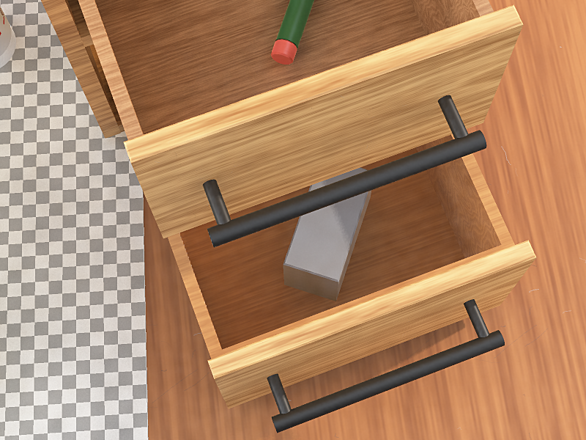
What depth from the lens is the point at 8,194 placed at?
2.720 feet

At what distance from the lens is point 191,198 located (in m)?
0.603

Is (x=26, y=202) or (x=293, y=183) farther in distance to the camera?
(x=26, y=202)

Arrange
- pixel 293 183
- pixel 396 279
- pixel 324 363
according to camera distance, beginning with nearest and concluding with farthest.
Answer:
pixel 293 183
pixel 324 363
pixel 396 279

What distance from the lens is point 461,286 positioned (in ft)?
2.158

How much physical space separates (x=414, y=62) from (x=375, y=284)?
0.277 meters

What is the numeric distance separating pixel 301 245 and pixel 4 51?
11.76 inches

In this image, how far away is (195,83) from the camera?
679 mm

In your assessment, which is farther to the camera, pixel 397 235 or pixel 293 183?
pixel 397 235

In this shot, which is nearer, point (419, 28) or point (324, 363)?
point (419, 28)

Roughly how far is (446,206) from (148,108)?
0.243m

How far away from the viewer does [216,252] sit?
0.797 meters

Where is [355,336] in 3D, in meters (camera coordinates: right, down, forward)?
(0.040, 0.073, 0.682)

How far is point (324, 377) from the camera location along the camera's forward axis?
0.785 m

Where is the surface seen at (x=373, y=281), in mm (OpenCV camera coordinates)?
(59, 45, 789)

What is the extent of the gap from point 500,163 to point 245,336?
24.0 centimetres

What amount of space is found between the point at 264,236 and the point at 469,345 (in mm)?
181

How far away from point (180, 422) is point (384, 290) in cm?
19.7

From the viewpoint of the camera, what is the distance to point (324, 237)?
0.739m

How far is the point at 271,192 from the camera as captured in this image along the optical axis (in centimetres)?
64.4

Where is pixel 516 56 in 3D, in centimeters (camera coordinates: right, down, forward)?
(17.8, -13.0, 86.2)

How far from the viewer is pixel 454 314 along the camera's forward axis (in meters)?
0.748

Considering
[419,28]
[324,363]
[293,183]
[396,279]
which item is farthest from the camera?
[396,279]
